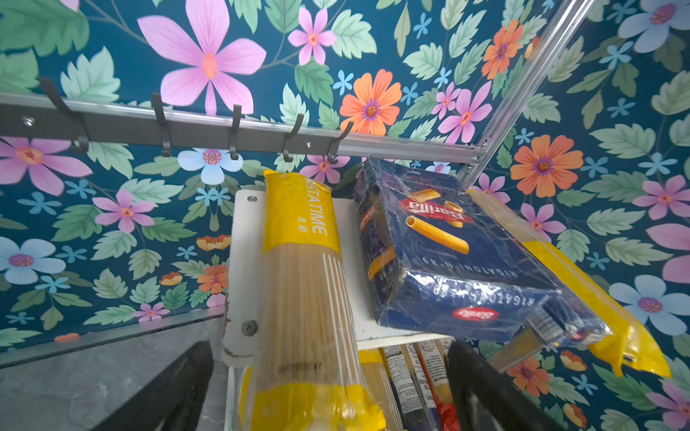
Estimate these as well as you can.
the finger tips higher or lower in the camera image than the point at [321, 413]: higher
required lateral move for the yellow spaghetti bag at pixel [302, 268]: left
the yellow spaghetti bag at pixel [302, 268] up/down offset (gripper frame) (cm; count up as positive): -3.7
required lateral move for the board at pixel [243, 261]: left
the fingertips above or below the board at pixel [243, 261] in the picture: below
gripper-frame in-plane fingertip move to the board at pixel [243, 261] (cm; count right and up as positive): -8.6, -5.2
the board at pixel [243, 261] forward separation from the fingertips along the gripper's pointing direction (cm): 12.5
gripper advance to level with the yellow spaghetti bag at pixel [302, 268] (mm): 96
